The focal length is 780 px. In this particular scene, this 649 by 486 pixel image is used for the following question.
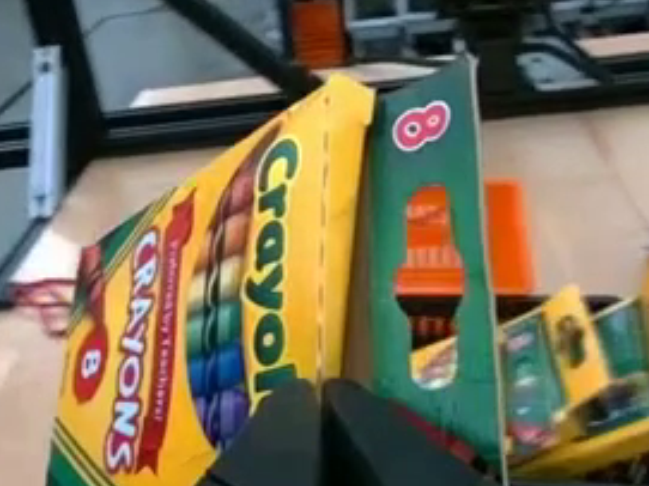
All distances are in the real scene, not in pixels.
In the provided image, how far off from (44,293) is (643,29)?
83.92 inches

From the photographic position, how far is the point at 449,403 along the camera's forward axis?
4.17 inches

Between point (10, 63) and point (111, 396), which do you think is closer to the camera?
point (111, 396)

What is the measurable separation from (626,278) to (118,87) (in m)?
3.082

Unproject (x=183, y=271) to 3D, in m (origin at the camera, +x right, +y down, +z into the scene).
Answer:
(-0.027, 0.006, 0.146)

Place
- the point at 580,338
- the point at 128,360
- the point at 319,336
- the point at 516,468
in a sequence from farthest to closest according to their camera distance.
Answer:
the point at 580,338 → the point at 516,468 → the point at 128,360 → the point at 319,336

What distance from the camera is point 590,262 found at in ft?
1.549

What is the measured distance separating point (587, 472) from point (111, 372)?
0.612ft

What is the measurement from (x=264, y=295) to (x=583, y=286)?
1.187ft

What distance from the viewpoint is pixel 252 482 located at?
71 millimetres

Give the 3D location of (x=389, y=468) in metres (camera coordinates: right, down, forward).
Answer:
(0.006, 0.022, 0.076)

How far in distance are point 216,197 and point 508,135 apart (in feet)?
1.754

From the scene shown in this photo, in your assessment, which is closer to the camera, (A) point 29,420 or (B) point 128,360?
(B) point 128,360

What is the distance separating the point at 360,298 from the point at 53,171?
1.837ft

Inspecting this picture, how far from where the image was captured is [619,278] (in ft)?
1.489

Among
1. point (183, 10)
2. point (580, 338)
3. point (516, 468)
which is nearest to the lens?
point (516, 468)

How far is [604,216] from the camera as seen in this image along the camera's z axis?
1.698ft

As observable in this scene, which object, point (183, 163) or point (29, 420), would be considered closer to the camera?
point (29, 420)

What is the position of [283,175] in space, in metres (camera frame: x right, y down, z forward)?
(-0.007, -0.012, 0.135)

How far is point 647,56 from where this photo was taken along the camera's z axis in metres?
0.710

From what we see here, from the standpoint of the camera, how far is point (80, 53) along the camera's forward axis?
2.174 ft

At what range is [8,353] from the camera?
450 mm

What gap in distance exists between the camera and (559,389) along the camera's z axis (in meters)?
0.285
